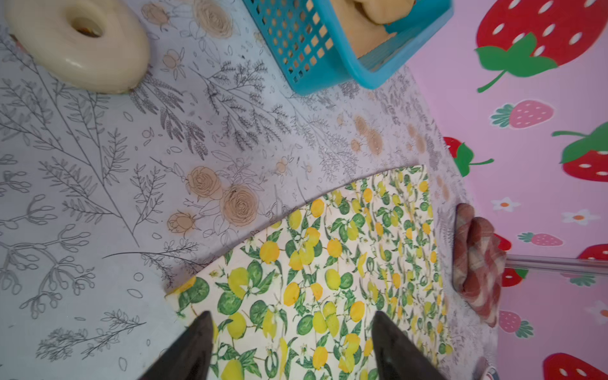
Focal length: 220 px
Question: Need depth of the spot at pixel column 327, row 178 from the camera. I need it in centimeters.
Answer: 30.1 cm.

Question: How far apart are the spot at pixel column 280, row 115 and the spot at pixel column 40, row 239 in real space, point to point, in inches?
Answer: 8.8 in.

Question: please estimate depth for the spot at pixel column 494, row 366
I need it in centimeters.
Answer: 61.7 cm.

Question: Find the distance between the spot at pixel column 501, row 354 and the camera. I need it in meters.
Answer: 0.678 m.

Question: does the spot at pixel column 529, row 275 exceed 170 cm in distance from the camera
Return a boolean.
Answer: False

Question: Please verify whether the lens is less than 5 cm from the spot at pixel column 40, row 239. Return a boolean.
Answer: False

